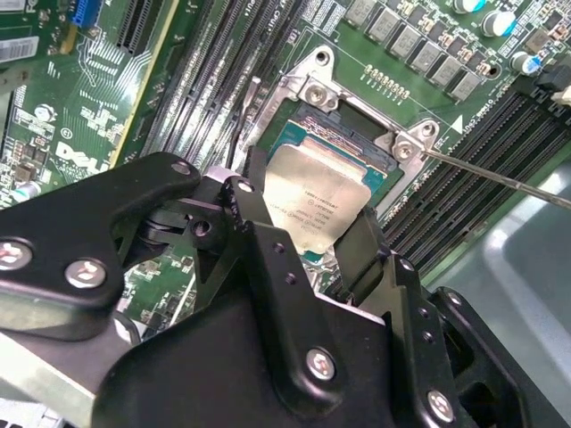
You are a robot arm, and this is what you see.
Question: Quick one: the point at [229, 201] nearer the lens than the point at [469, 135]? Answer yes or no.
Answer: yes

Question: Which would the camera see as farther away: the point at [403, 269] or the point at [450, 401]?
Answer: the point at [403, 269]

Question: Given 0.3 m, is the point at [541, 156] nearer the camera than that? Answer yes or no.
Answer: yes

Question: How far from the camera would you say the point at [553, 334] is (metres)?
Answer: roughly 0.134 m

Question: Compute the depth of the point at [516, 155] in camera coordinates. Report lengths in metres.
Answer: roughly 0.157 m

